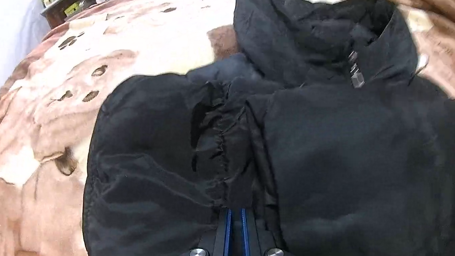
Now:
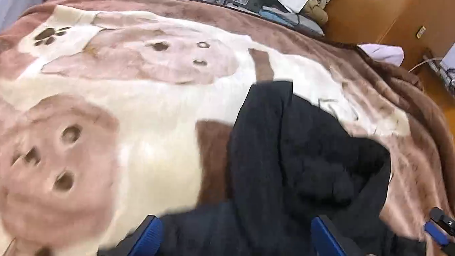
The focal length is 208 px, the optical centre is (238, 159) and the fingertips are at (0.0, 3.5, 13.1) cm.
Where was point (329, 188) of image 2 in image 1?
[345, 35]
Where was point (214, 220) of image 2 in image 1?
[223, 66]
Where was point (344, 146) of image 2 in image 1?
[348, 8]
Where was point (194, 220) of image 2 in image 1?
[203, 68]
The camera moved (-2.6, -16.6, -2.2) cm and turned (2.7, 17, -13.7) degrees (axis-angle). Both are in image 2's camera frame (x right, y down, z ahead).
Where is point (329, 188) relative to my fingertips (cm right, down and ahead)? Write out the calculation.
In image 1: (345, 35)
Lens distortion: too large to triangulate
Depth by eye ≈ 27.8 cm
Right of the camera ≈ 13.1 cm
Down from the camera ≈ 4.2 cm
Offset = (right, down, depth) - fingertips = (13.1, 4.2, 27.8) - (0.0, 3.5, 13.1) = (13.1, 0.7, 14.7) cm
Between the fingers? no
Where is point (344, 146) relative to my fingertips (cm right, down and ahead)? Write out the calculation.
In image 1: (348, 8)
Lens distortion: too large to triangulate
Depth by eye ≈ 30.9 cm
Right of the camera ≈ 17.5 cm
Down from the camera ≈ -2.1 cm
Offset = (right, down, depth) - fingertips = (17.5, -2.1, 30.9) - (0.0, 3.5, 13.1) = (17.5, -5.6, 17.8) cm
Between the fingers? no
